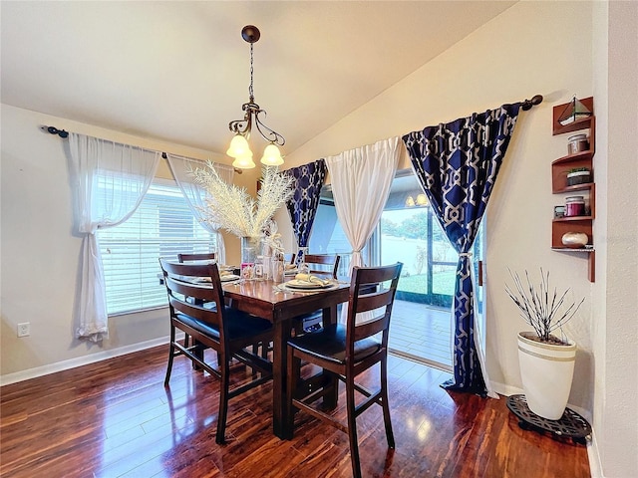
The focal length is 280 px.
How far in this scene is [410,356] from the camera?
2830 millimetres

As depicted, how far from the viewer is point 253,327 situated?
192 centimetres

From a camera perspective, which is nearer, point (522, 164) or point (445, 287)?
point (522, 164)

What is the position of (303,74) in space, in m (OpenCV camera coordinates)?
(-0.14, -1.49, 2.50)

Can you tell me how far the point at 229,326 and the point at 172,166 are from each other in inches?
87.2

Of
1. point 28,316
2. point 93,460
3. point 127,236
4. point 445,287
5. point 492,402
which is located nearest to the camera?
point 93,460

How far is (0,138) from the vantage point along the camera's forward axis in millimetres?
2291

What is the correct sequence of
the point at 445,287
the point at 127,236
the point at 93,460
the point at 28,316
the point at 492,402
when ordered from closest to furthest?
the point at 93,460, the point at 492,402, the point at 28,316, the point at 127,236, the point at 445,287

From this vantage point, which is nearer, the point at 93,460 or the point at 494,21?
the point at 93,460

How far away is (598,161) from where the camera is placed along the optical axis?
158 centimetres

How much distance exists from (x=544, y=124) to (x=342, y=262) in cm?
251

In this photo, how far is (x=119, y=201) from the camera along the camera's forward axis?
2830mm

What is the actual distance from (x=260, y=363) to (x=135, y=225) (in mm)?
2243

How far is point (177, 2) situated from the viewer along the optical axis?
1.76 m

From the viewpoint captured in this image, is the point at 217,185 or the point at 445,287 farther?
the point at 445,287

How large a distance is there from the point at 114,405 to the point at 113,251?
155 centimetres

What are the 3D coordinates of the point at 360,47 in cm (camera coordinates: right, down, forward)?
(34, -156, 224)

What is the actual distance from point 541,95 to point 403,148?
107 cm

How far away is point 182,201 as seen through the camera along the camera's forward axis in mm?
3414

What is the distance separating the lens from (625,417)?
124 centimetres

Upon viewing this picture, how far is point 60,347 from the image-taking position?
8.39 feet

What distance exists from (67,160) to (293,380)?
9.47 ft

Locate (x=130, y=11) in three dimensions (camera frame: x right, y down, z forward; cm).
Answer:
(-121, -146, 177)
